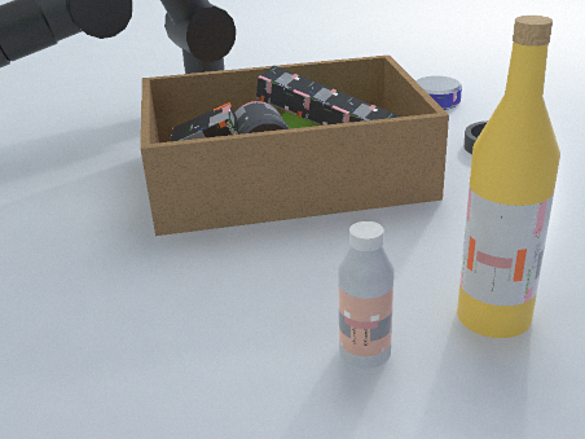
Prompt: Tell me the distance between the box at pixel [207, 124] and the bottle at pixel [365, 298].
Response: About 376 mm

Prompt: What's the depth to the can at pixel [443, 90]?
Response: About 1207 mm

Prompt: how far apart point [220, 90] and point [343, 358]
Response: About 543 mm

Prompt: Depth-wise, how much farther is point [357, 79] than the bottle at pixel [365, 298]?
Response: About 483 mm

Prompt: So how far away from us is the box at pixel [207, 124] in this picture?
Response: About 901 mm

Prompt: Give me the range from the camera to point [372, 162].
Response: About 899 mm

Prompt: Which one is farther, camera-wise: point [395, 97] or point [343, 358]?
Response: Point [395, 97]

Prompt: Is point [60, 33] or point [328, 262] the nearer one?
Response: Point [328, 262]

